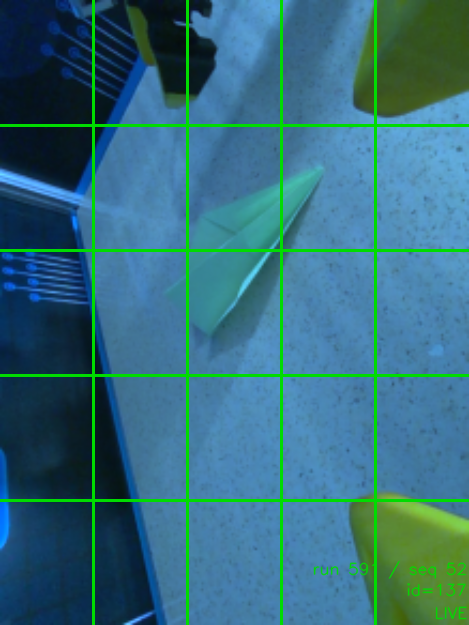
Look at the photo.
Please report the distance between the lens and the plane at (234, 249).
373mm
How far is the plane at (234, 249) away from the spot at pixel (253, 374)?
124mm
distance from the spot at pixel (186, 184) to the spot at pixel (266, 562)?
438mm
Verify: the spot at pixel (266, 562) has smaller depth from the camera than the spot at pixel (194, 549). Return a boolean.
true
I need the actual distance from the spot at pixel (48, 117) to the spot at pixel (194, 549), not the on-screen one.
782mm
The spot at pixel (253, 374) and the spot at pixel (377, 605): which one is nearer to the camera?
the spot at pixel (377, 605)
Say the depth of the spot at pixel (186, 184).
504mm
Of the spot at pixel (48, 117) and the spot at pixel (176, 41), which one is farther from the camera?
the spot at pixel (48, 117)
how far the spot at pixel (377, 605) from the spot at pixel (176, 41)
418mm
